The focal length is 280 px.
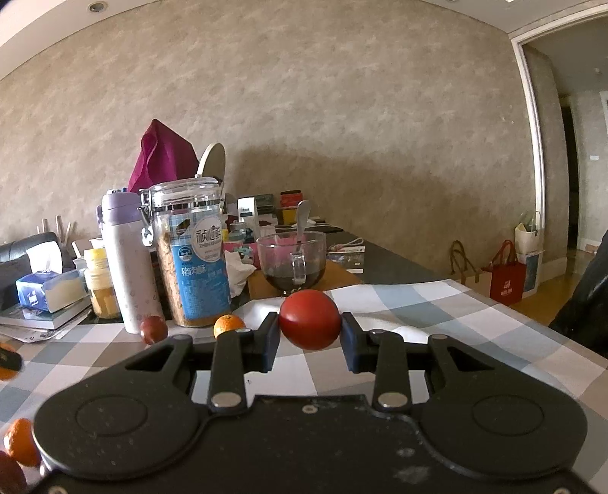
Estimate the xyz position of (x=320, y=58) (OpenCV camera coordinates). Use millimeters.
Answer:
(51, -1072, 1335)

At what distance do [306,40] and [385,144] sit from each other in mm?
773

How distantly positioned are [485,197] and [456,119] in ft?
1.84

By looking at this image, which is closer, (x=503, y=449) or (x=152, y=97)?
(x=503, y=449)

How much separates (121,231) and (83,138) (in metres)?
1.56

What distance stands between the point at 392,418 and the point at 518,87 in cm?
260.2

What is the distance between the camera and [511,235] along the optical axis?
1.77 metres

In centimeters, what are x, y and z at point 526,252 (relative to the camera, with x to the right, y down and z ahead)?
(163.0, 2.5, 169.5)

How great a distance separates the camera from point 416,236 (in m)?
1.63

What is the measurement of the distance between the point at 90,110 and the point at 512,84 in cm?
297.3

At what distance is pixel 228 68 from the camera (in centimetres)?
127.2

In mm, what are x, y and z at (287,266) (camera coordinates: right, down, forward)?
(-32, 22, 370)

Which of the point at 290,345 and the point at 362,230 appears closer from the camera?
the point at 290,345

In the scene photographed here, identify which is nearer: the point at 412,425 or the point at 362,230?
the point at 412,425

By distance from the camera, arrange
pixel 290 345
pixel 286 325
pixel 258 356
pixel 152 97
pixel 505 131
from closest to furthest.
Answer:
pixel 258 356
pixel 286 325
pixel 290 345
pixel 152 97
pixel 505 131

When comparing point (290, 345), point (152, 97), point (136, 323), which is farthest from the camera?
point (152, 97)

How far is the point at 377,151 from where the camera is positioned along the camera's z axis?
1.50 meters

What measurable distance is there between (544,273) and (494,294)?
2.799 ft

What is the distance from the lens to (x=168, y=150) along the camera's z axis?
76.8 centimetres

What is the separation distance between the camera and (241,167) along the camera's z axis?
55.21 inches

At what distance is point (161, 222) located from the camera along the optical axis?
0.31 meters

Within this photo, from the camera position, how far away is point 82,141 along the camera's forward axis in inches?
46.78

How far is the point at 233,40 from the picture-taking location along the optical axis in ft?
4.05
